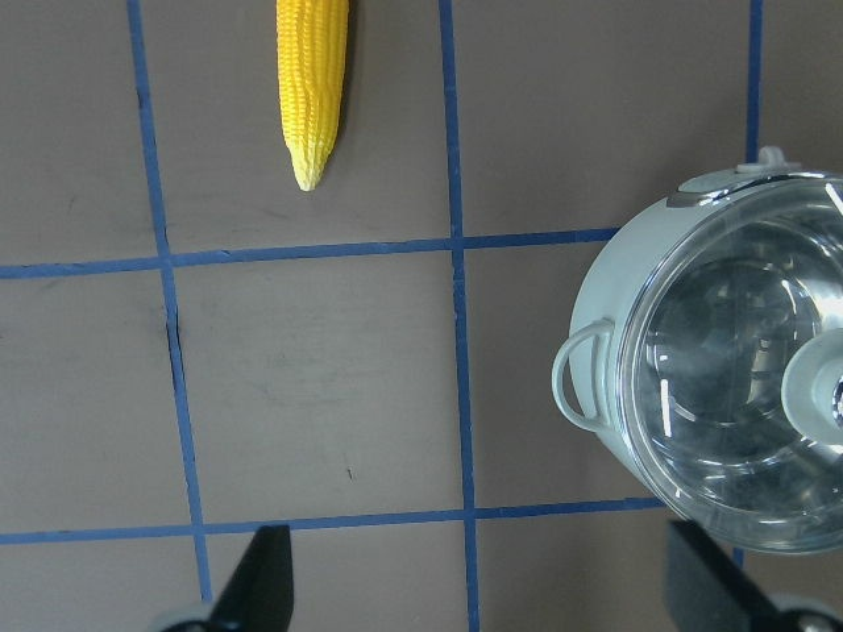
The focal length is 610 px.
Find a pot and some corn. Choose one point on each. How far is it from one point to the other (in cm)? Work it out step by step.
Pot: at (704, 348), depth ≈ 46.9 cm
Corn: at (311, 25), depth ≈ 43.1 cm
Gap across the image ≈ 37.4 cm
Depth gap = 46.9 - 43.1 = 3.8 cm
Total distance = sqrt(gap across the image^2 + depth gap^2) = sqrt(37.4^2 + 3.8^2) = 37.6 cm
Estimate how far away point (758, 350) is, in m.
0.454
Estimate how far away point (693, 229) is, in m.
0.367
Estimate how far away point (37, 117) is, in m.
0.480
